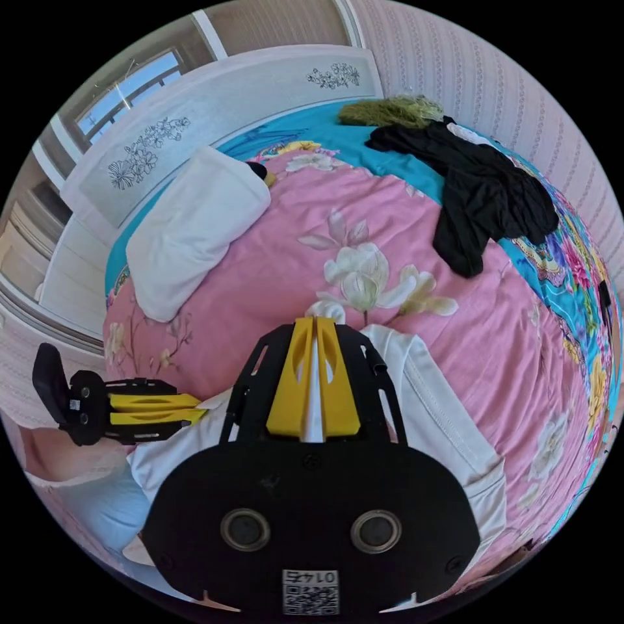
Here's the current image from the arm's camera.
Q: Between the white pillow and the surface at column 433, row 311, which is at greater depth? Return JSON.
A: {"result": "white pillow"}
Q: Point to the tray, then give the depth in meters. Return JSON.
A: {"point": null, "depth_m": null}
